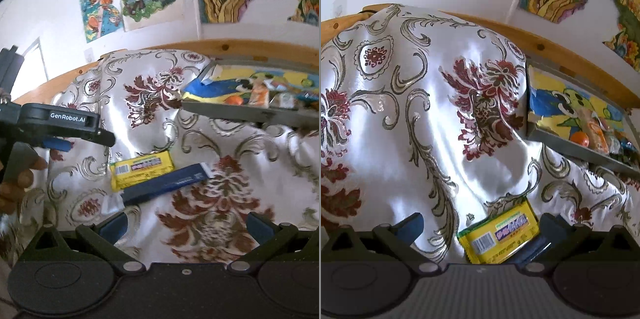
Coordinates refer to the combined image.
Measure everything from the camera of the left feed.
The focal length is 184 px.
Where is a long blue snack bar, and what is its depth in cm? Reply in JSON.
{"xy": [165, 184], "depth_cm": 26.4}
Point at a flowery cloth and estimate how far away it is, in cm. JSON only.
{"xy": [271, 177], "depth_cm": 25.7}
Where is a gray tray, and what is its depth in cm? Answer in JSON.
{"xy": [271, 117], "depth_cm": 28.1}
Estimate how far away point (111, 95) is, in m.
0.344
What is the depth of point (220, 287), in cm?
4.5
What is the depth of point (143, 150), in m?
0.331
